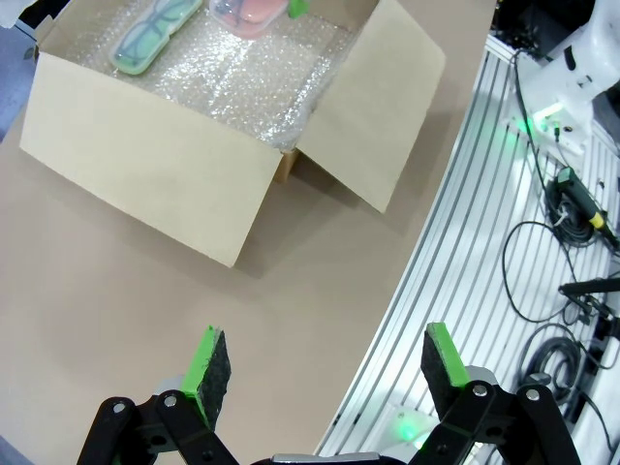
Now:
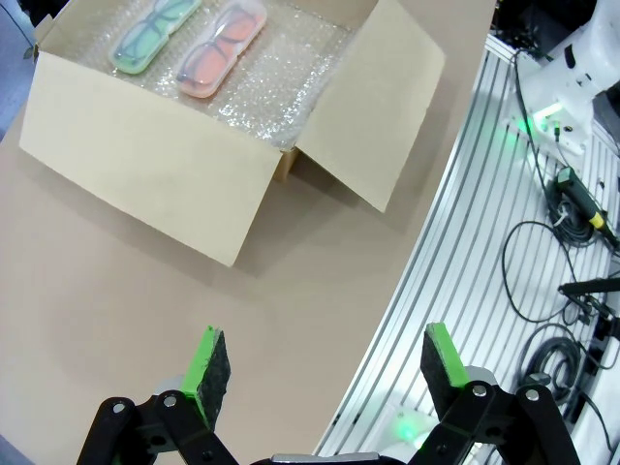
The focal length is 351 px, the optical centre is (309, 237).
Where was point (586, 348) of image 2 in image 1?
[586, 348]
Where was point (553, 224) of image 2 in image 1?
[553, 224]
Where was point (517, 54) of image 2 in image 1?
[517, 55]
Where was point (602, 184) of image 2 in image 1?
[601, 184]
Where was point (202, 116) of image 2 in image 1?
[203, 117]
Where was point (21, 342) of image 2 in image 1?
[22, 343]
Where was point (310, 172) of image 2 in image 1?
[310, 173]
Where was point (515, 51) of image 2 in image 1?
[515, 52]
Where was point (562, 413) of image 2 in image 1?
[562, 413]
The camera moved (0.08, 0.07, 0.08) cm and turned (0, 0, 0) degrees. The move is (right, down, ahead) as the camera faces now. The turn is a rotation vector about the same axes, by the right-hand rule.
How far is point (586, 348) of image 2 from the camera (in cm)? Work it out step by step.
Same point in image 1: (586, 348)
Lens distortion: too large to triangulate
Depth ~ 58.8 cm
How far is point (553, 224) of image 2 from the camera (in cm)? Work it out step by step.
Same point in image 1: (553, 224)
Lens distortion: too large to triangulate
Depth ~ 60.9 cm
